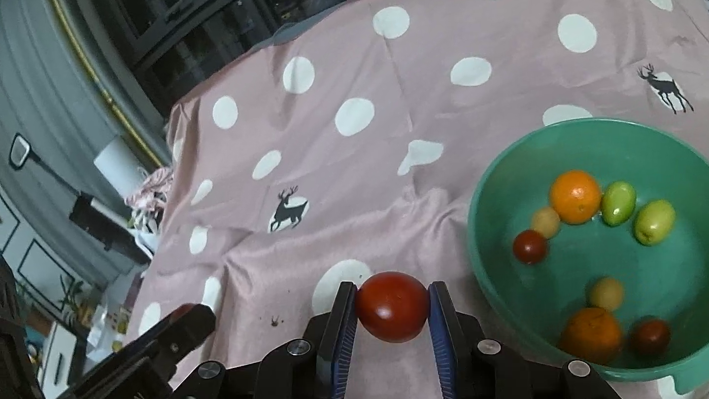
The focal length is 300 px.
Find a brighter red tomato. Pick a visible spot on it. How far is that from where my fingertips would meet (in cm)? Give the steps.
Where the fingertips would meet: at (395, 296), depth ≈ 12.9 cm
Brighter red tomato: at (391, 310), depth ≈ 10.6 cm
Forward = object depth - fingertip depth = 10.6 - 12.9 = -2.3 cm
Right of the fingertips ≈ -0.2 cm
Down from the fingertips ≈ -0.1 cm
Straight-line distance = √(forward² + right² + down²) = √((-2.3)² + (-0.2)² + (-0.1)²) = 2.3 cm
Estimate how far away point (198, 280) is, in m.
0.360
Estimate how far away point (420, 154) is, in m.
0.353
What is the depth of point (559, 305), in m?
0.195
